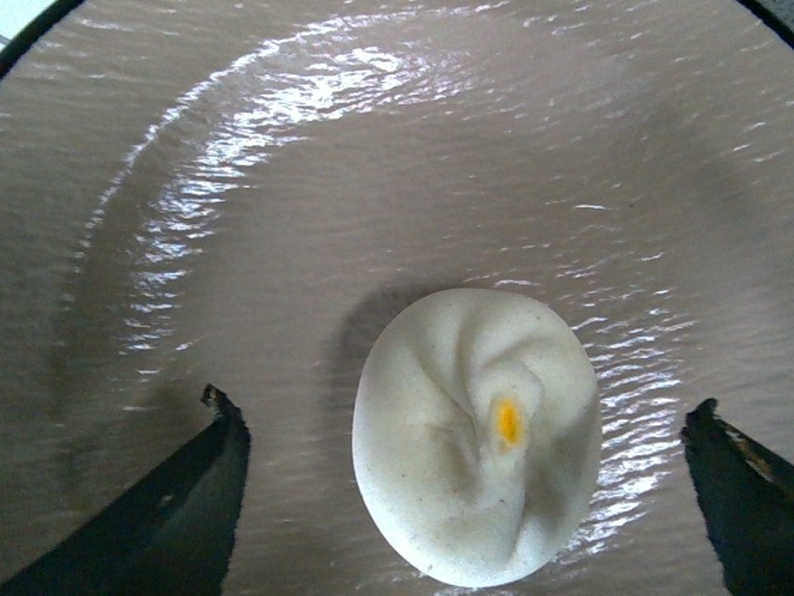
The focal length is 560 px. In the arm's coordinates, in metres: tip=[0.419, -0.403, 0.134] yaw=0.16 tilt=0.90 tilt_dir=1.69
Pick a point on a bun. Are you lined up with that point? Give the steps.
Bun: at (477, 437)
Where the gripper would land if it went straight down: (462, 429)
Offset right in the picture: about 0.002 m
Offset up in the picture: about -0.001 m
Picture right, in the arm's axes = (cos(yaw), sin(yaw)) = (cos(0.16), sin(0.16)) = (0.987, 0.159)
Picture up, in the arm's axes = (-sin(yaw), cos(yaw)) = (-0.159, 0.987)
Move = offset right * picture right + offset up * picture up = 0.002 * (0.987, 0.159) + (-0.001) * (-0.159, 0.987) = (0.002, -0.001) m
New position = tip + move = (0.419, -0.403) + (0.002, -0.001) = (0.421, -0.404) m
Length of the move = sqrt(0.002^2 + (-0.001)^2) = 0.002 m
Lined up (within 0.02 m)? 0.002 < 0.02, so yes
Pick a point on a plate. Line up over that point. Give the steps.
Plate: at (387, 176)
Where the gripper would land if it went straight down: (462, 429)
Offset right in the picture: about -0.015 m
Offset up in the picture: about 0.057 m
Picture right, in the arm's axes = (cos(yaw), sin(yaw)) = (cos(0.16), sin(0.16)) = (0.987, 0.159)
Picture up, in the arm's axes = (-sin(yaw), cos(yaw)) = (-0.159, 0.987)
Move = offset right * picture right + offset up * picture up = -0.015 * (0.987, 0.159) + 0.057 * (-0.159, 0.987) = (-0.024, 0.054) m
New position = tip + move = (0.419, -0.403) + (-0.024, 0.054) = (0.395, -0.349) m
Length of the move = sqrt((-0.024)^2 + 0.054^2) = 0.059 m
Lined up before the move (within 0.02 m)? 0.059 >= 0.02, so no
